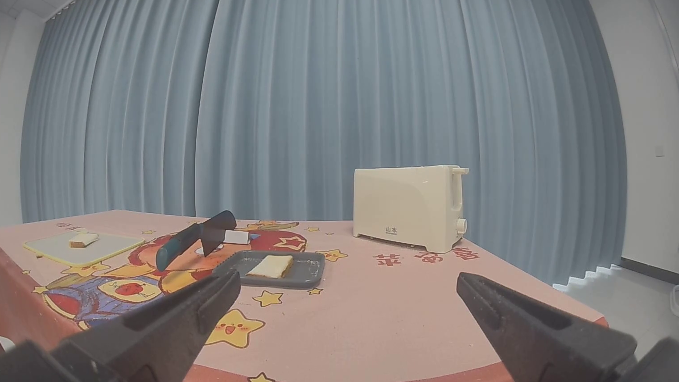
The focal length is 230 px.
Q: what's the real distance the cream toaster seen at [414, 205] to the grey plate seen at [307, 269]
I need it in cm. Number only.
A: 22.4
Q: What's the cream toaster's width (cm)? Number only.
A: 14.9
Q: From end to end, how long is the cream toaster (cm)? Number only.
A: 23.2
